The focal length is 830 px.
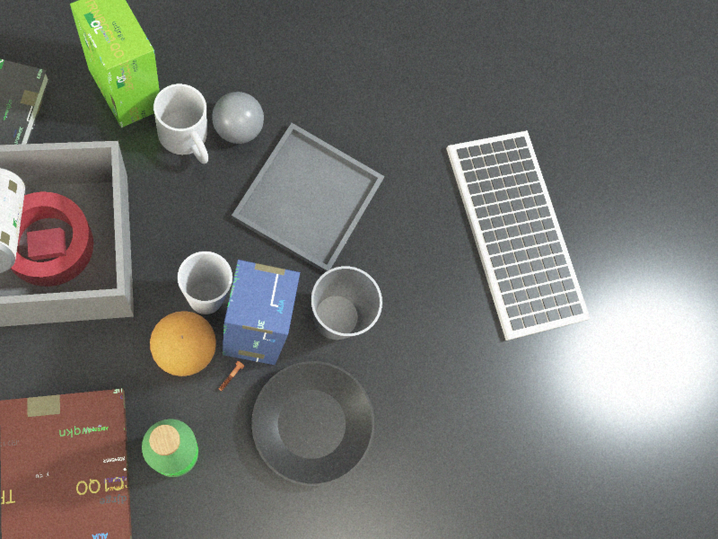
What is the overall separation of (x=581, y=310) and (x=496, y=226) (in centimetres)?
17.1

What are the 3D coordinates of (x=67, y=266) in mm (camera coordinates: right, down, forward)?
(-372, -4, 1065)

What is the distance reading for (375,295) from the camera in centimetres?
108.7

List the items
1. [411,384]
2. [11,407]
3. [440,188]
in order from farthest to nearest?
1. [440,188]
2. [411,384]
3. [11,407]

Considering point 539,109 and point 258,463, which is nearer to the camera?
point 258,463

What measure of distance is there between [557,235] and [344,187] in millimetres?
322

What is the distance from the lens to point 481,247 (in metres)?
1.208

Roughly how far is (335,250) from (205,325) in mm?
224

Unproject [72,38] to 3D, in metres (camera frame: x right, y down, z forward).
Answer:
(-0.414, -0.334, 1.205)

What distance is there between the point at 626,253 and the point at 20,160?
864 millimetres

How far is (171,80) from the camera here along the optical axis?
1.213 meters

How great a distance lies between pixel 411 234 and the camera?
1210 millimetres

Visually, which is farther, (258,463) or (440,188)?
(440,188)

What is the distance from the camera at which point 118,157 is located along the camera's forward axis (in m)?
1.047

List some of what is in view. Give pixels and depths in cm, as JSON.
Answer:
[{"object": "box", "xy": [118, 57], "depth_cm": 102.9}, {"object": "block", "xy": [46, 243], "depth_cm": 105.4}, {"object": "ball", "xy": [238, 118], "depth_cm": 114.0}]

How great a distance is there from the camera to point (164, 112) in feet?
3.862

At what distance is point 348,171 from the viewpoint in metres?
1.217

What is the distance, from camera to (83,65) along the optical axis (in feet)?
3.926
